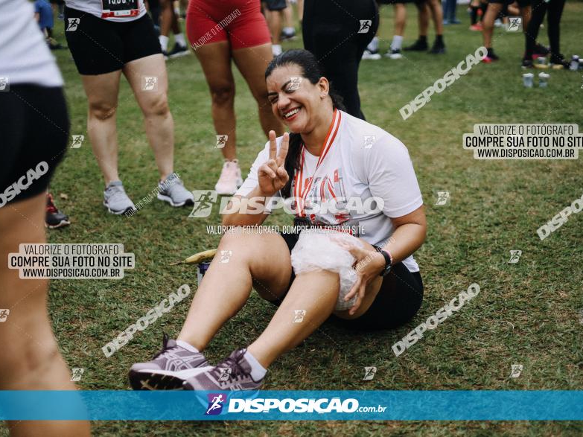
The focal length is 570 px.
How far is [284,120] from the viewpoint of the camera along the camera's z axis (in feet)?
7.05

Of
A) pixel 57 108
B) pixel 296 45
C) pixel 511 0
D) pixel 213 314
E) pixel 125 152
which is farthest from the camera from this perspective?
pixel 296 45

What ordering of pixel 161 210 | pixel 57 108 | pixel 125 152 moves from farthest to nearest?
pixel 125 152, pixel 161 210, pixel 57 108

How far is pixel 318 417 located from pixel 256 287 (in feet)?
1.75

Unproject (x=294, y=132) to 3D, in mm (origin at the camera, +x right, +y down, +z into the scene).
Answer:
(12, -333, 2215)

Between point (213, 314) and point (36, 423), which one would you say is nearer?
point (36, 423)

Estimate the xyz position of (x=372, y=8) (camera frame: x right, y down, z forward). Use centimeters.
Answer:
(40, -104, 281)

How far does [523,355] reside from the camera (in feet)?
6.74

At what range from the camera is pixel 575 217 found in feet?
10.1

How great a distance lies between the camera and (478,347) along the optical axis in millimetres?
2131

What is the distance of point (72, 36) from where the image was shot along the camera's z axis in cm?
306

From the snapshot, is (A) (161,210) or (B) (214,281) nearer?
(B) (214,281)

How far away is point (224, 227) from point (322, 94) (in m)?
0.64

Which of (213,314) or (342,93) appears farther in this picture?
(342,93)

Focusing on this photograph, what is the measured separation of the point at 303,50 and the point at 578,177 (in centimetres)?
225

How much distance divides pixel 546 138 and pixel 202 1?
8.46ft

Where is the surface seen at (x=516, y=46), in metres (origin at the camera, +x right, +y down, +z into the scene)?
(3.07, -2.35, 7.76)

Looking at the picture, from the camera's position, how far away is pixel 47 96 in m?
1.03

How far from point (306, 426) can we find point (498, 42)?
7.57 metres

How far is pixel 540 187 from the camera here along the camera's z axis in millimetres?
3470

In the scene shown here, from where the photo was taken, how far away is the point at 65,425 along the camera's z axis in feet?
3.73

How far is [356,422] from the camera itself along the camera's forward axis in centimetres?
179

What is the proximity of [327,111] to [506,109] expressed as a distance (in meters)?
3.34
